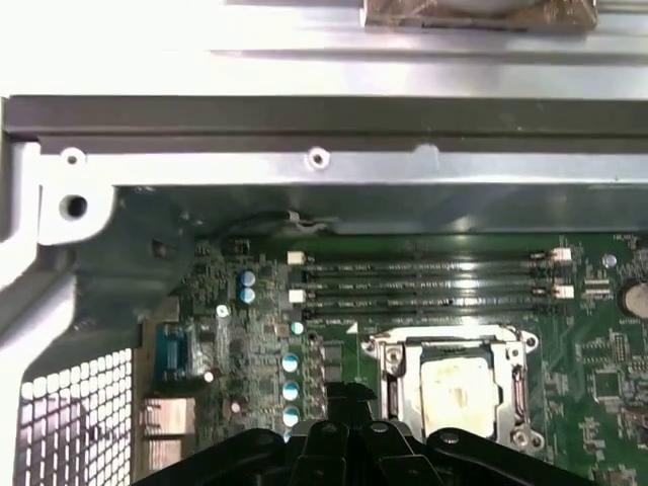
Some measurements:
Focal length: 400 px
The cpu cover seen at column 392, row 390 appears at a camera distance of 22 cm.
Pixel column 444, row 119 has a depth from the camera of 8 cm.
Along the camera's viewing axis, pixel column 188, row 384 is 21 cm out.
